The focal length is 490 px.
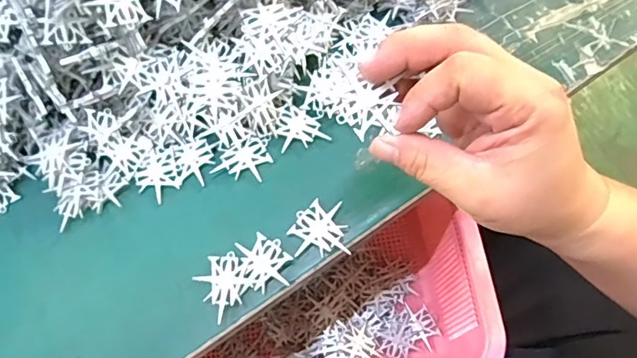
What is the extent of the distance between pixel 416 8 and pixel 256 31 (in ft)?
0.39

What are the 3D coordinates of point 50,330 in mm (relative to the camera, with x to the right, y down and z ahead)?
(-166, 94, 306)

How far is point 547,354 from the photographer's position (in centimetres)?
32.8

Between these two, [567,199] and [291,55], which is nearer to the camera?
[567,199]

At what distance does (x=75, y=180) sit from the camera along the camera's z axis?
32.1 cm

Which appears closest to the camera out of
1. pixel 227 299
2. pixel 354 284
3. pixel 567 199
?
pixel 567 199

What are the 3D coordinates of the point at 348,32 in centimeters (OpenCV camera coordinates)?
(2.1, -10.4, 35.1)

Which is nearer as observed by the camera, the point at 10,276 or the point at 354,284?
the point at 10,276

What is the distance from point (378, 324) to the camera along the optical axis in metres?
0.41

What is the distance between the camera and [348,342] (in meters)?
0.40

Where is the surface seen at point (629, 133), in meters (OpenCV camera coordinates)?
(0.683, -0.100, 1.082)

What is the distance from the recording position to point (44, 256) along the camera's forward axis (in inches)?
12.63

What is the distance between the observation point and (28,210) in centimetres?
33.5

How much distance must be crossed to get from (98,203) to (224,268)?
0.10 m

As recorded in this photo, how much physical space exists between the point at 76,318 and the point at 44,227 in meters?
0.07

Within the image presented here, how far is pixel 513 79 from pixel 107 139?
0.834 ft

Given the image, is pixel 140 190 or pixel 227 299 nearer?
pixel 227 299

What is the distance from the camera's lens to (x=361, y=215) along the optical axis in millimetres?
313

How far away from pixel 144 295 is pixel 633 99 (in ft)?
3.81

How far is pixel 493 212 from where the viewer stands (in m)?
0.22

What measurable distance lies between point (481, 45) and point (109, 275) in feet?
0.84

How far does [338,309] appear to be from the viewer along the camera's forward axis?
41.4 centimetres

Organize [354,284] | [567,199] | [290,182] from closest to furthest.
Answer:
1. [567,199]
2. [290,182]
3. [354,284]
